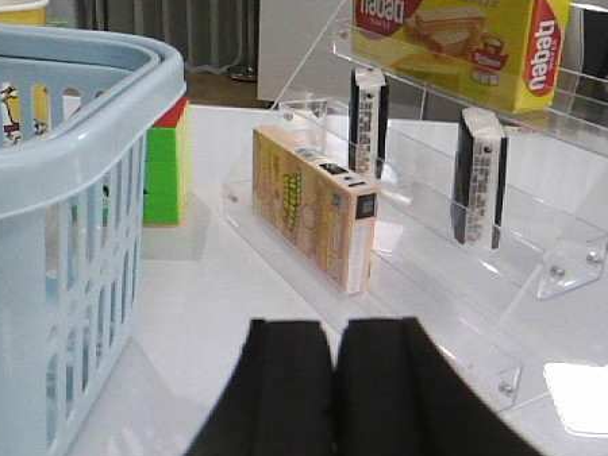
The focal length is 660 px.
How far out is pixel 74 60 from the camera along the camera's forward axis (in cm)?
39.4

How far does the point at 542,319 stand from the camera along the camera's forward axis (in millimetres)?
488

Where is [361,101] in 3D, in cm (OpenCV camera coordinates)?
(4.2, -9.2, 47.7)

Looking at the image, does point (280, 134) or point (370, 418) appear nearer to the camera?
point (370, 418)

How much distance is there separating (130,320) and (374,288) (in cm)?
18.4

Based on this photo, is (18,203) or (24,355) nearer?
(18,203)

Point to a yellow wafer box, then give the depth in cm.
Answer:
(462,3), 44.8 cm

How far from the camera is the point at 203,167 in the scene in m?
0.706

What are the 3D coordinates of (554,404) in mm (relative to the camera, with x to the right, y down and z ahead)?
(151, 106, 406)

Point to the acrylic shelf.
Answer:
(530, 219)

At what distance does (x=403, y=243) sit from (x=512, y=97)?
7.27 inches

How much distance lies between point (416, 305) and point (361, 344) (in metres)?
0.395

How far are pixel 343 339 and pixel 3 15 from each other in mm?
500

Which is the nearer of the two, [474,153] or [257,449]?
[257,449]

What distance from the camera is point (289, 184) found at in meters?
0.526

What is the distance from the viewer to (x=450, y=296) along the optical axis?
0.506m

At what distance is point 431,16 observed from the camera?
47.8cm

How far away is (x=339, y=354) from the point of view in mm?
105

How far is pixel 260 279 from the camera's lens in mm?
514
